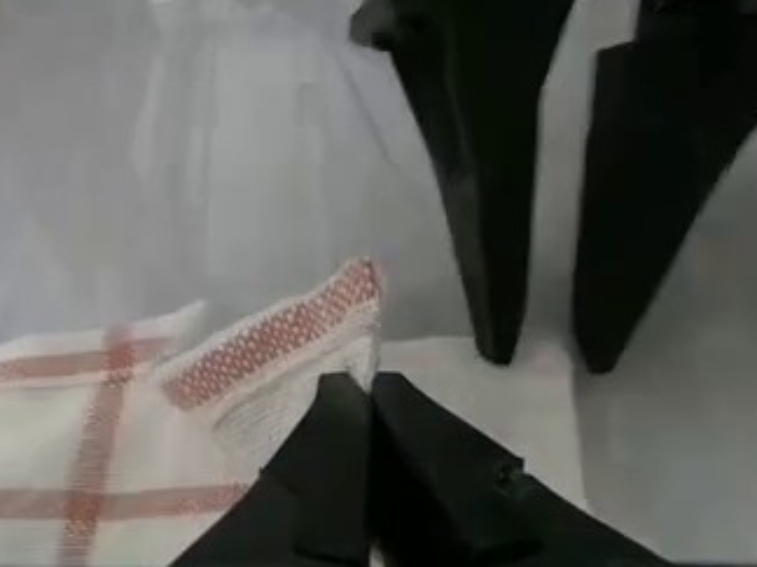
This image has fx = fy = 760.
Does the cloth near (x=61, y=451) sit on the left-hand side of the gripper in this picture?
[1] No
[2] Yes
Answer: [2] Yes
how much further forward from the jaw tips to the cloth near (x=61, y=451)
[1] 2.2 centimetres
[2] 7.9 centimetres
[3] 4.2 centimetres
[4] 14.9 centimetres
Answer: [3] 4.2 centimetres
